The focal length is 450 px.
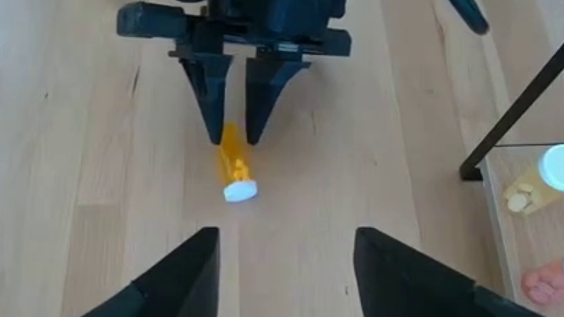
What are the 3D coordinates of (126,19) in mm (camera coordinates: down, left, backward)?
(-93, 105, -295)

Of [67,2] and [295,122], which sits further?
[67,2]

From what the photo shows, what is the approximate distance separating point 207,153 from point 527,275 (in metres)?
0.253

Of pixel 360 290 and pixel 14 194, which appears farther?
pixel 14 194

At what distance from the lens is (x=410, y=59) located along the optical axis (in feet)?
1.394

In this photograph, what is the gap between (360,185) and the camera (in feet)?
1.214

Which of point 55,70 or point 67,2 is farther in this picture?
point 67,2

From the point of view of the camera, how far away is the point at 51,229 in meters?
0.356

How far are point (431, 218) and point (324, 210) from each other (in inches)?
3.27

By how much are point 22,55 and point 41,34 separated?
0.030 m

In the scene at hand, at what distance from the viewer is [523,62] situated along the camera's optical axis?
0.420 m

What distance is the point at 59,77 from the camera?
0.425m

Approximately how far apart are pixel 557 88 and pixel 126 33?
14.20 inches

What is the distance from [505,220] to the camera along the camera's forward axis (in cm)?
30.9

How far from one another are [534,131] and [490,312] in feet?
1.209

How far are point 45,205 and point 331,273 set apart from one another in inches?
9.75

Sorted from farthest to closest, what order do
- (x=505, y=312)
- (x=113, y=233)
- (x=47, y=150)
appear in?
(x=47, y=150)
(x=113, y=233)
(x=505, y=312)

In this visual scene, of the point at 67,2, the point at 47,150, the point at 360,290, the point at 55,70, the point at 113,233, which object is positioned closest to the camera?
the point at 360,290

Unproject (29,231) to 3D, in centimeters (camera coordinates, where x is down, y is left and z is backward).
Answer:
(6.1, 21.4, -35.5)

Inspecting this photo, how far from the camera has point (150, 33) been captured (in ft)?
0.940

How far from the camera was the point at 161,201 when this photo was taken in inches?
14.40

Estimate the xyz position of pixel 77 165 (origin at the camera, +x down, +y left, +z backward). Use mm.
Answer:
(6, 183, -382)

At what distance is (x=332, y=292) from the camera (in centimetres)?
33.2
